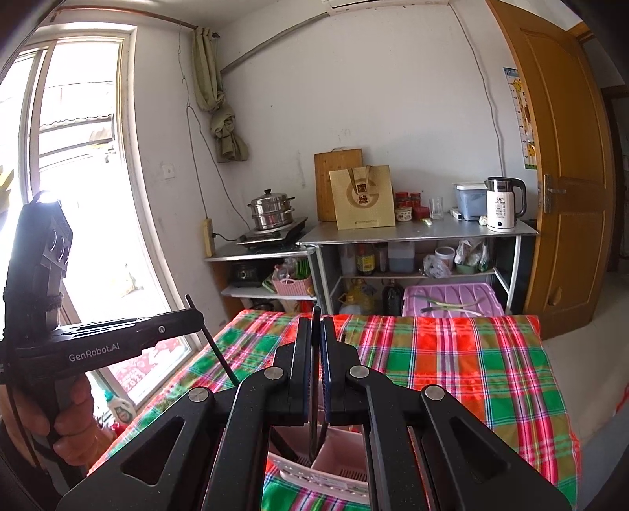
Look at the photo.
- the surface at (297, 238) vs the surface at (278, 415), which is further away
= surface at (297, 238)
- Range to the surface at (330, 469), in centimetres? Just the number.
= 21.3
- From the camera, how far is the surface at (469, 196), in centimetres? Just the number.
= 103.1
